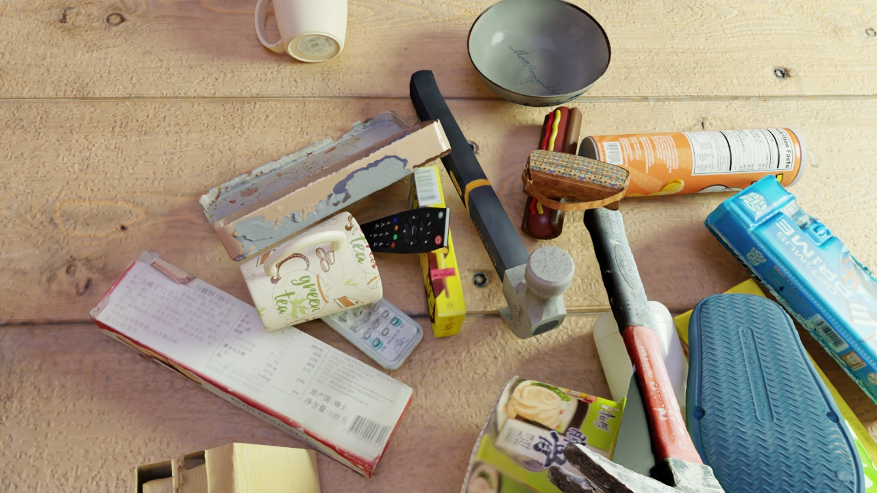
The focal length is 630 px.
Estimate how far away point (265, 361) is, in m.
0.52
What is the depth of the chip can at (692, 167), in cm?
63.3
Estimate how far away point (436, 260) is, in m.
0.57
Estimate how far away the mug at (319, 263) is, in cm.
50.3
